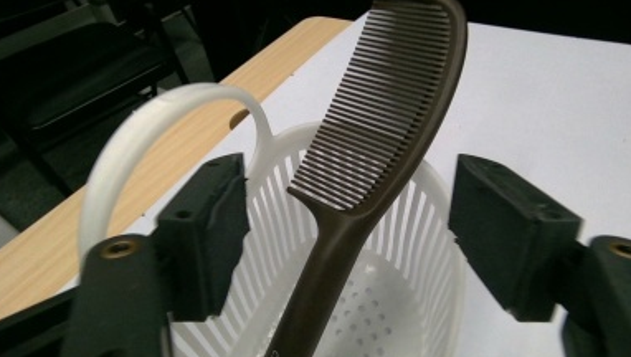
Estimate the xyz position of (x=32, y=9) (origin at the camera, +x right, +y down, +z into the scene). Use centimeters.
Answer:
(-57.4, -34.4, 74.1)

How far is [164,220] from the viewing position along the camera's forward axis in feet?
0.24

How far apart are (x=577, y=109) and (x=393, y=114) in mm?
257

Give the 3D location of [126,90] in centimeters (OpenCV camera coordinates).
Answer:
(-47.1, -22.0, 90.3)

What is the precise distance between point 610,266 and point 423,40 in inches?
4.42

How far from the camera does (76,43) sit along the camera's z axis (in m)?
1.03

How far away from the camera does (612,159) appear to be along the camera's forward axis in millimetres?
263

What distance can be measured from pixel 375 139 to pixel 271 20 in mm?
1251

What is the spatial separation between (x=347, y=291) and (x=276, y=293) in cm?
4.1

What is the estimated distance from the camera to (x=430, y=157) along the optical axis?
0.28 metres

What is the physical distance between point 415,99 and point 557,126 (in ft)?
0.73

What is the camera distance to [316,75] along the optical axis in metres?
0.38

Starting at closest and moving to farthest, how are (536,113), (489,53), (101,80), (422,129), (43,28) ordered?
(422,129) < (536,113) < (489,53) < (101,80) < (43,28)

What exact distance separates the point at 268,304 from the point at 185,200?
13.2 centimetres

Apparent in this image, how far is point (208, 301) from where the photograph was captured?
7.9cm

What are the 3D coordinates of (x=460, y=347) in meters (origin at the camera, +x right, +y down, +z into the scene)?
(0.075, 0.088, 0.183)

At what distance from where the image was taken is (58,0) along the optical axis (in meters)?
0.77

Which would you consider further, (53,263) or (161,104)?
(53,263)

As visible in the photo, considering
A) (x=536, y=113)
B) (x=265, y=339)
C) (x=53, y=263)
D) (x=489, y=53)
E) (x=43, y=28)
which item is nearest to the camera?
(x=265, y=339)

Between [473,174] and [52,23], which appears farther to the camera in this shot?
[52,23]

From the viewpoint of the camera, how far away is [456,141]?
11.55 inches

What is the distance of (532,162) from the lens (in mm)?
269

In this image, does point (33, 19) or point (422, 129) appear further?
point (33, 19)
